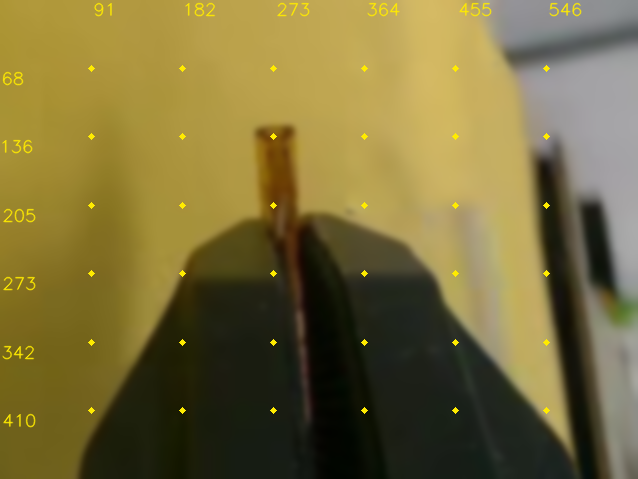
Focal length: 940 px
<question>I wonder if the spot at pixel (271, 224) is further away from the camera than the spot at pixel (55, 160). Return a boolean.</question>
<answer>false</answer>
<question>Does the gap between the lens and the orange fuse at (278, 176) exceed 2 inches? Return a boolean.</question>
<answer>true</answer>
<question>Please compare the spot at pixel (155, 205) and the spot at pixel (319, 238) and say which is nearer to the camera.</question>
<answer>the spot at pixel (319, 238)</answer>
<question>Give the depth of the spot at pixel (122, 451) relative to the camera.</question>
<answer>~2.6 inches</answer>
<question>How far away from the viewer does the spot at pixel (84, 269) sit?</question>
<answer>~5.2 inches</answer>
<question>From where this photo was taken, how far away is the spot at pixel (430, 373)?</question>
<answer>~2.7 inches</answer>
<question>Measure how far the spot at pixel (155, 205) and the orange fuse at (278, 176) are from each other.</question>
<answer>~2.0 inches</answer>
